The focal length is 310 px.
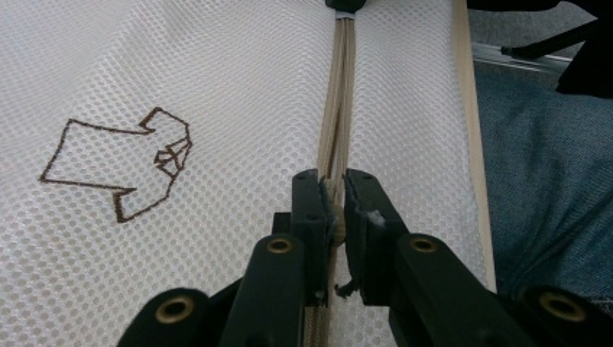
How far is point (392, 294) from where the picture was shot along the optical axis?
76 mm

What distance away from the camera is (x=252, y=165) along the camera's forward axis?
0.500 ft

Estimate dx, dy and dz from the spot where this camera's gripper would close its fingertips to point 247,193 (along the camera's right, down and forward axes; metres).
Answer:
(-0.037, 0.002, 0.033)

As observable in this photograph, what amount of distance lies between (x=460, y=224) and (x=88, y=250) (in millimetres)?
163

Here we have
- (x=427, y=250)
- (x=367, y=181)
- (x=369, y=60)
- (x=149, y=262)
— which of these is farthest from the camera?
(x=369, y=60)

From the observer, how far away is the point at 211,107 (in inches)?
6.67

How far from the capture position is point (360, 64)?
18.1 centimetres

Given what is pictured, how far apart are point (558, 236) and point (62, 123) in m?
0.312

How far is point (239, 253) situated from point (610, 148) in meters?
0.249

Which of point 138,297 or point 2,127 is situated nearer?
point 138,297

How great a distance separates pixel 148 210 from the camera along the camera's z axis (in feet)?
0.459

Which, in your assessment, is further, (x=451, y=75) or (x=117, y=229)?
(x=451, y=75)

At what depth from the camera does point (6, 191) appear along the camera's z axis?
13.9 centimetres

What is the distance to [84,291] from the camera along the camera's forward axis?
4.84 inches

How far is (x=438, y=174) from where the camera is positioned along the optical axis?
0.152 metres

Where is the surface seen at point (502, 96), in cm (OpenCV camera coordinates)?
(15.6, -6.2, 24.8)

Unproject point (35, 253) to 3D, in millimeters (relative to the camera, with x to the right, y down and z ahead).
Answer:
(-111, 33, 127)

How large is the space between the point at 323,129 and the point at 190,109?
0.072 m

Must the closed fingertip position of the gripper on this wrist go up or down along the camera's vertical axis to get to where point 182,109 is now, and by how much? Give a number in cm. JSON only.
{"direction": "up", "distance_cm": 4.2}

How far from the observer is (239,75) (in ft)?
0.596

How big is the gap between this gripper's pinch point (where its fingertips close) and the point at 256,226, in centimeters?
4.4

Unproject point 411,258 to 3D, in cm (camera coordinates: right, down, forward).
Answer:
(2.2, 1.8, 6.6)

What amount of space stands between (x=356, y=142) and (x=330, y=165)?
0.064 ft

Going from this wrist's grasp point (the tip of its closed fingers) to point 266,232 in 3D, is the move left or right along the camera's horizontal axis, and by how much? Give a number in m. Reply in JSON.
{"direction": "left", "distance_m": 0.027}

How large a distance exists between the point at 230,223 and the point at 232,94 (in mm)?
75

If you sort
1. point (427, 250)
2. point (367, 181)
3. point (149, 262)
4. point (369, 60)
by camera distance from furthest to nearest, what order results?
point (369, 60)
point (149, 262)
point (367, 181)
point (427, 250)

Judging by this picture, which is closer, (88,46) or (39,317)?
(39,317)
